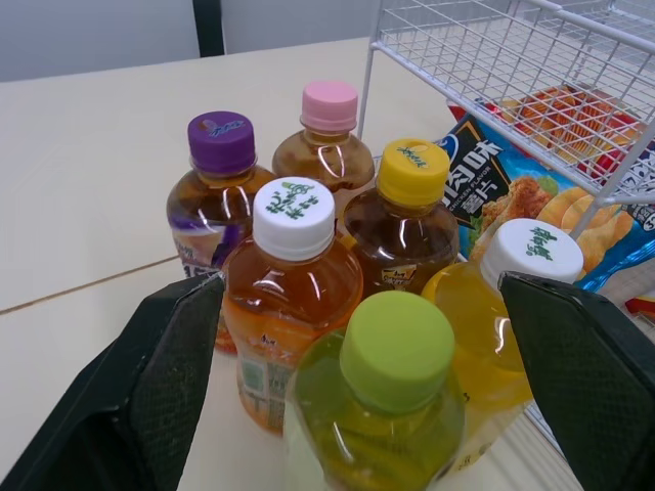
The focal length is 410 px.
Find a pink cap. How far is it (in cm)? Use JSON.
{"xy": [329, 99], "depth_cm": 20.4}
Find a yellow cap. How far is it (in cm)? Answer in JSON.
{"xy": [415, 166], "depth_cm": 16.6}
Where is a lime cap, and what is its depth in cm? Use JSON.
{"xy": [399, 342], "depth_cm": 10.1}
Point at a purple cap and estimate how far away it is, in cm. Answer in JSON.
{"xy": [221, 135], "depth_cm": 17.4}
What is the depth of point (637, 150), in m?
0.147
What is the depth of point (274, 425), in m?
0.225
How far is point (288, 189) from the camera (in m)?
0.147
